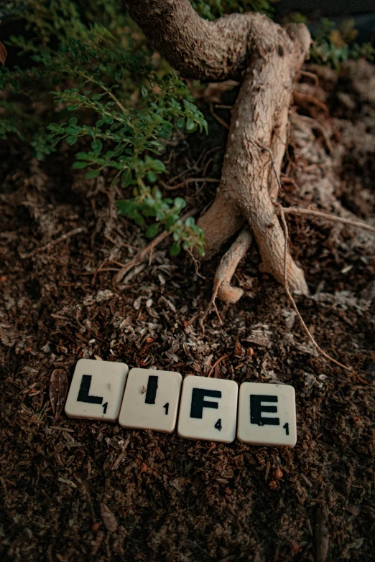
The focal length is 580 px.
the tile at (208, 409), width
18 millimeters.

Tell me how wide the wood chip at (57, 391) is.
5 millimeters.

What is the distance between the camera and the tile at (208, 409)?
179 millimeters.

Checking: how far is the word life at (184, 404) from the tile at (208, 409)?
8 millimeters.

